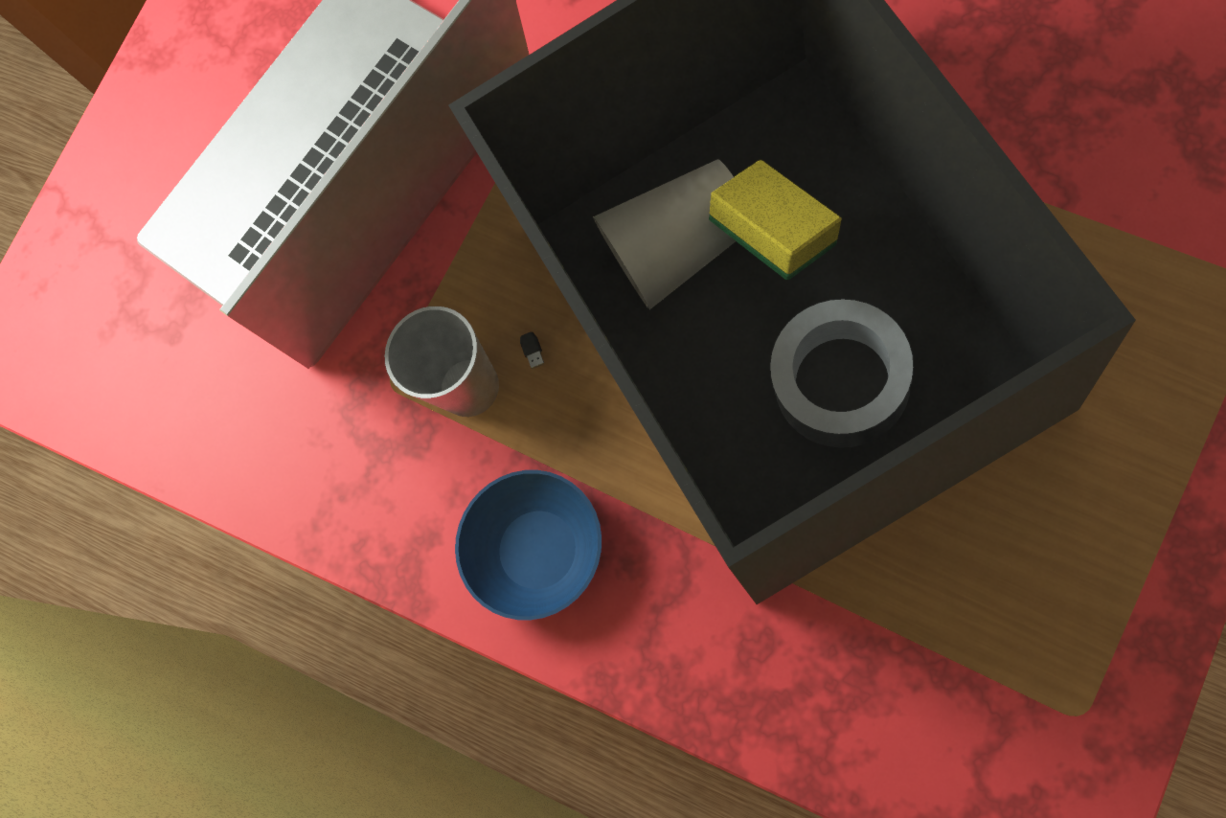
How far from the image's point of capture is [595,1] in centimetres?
117.7

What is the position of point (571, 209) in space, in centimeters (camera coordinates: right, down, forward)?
(-3.7, -17.9, 112.1)

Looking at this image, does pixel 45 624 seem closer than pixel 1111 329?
No

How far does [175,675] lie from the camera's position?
55.90 inches

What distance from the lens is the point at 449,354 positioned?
1.08 meters

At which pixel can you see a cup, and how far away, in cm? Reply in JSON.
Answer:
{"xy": [667, 232], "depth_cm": 100.7}

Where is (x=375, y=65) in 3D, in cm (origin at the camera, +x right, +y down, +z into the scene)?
(-22.6, -32.8, 119.0)

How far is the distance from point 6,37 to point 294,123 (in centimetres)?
145.7

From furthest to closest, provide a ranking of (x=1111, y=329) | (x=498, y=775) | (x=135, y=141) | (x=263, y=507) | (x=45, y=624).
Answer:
(x=498, y=775), (x=45, y=624), (x=135, y=141), (x=263, y=507), (x=1111, y=329)

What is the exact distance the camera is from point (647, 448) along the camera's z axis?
1.05 metres

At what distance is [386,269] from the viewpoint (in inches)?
44.93

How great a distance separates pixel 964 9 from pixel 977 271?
0.26 m

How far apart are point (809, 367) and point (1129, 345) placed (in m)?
0.25

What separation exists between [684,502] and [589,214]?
0.28 metres

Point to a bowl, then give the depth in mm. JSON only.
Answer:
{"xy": [528, 544], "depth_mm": 1048}

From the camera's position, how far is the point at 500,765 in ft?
5.89

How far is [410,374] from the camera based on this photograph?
1040mm

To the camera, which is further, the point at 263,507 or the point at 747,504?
the point at 263,507

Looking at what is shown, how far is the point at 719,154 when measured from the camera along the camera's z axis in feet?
3.63
